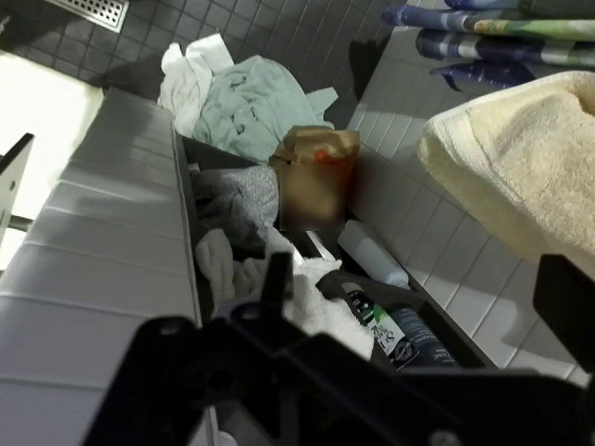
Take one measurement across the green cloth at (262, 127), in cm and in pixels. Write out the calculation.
True size ≈ 24.6 cm
Opposite edges: (250, 159), (286, 69)
Apparent size = sqrt((286 - 250)^2 + (159 - 69)^2) = 97 px
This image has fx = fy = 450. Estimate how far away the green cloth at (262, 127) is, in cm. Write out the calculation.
Distance = focal length * true size / apparent size = 450 * 24.6 / 97 = 114.1 cm
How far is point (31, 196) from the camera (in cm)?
73.5
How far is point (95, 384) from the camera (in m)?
0.26
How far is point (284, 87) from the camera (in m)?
1.14
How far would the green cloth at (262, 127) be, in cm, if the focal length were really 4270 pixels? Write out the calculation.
Distance = focal length * true size / apparent size = 4270 * 24.6 / 97 = 1082.9 cm
